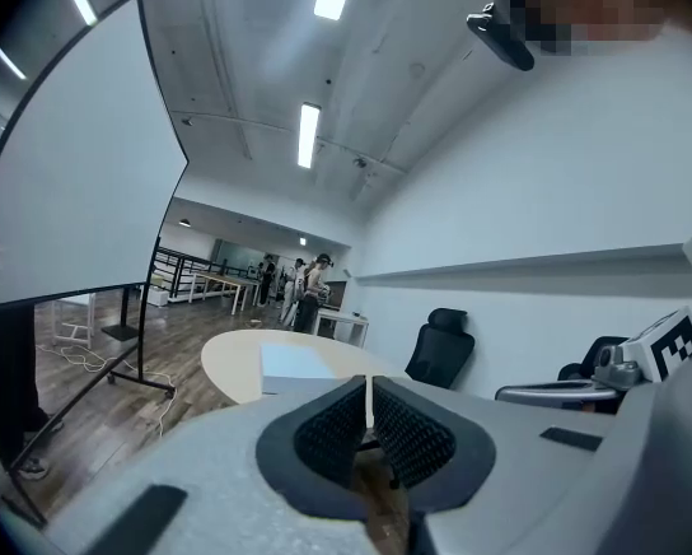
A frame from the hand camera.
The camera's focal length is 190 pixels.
Compute the depth of pixel (252, 213) in camera coordinates. Measure in m. The depth is 3.61 metres.
Compute the depth of pixel (239, 229) in camera coordinates. Measure in m. The depth is 5.01 metres.
Compute the depth of pixel (522, 257) in camera coordinates. Measure in m. The depth is 0.76 metres.
Compute the depth of pixel (482, 359) in camera coordinates. Measure in m. The depth is 0.96 metres.
Compute the depth of pixel (302, 312) in camera coordinates. Measure in m. The depth is 2.80 metres.
Compute the depth of pixel (403, 279) in camera coordinates. Measure in m. The depth is 2.21 metres.
